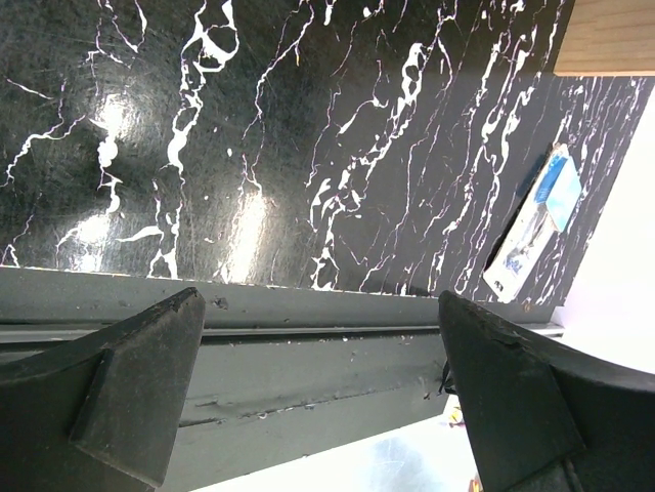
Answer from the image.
Along the viewing direction, how far away is point (208, 321)? Answer: Approximately 27.9 cm.
how far between point (164, 168) and point (538, 379) Answer: Roughly 19.9 cm.
Work out how far point (538, 379) is from the camera's viewpoint. Answer: The camera is 8.3 cm from point (538, 379).
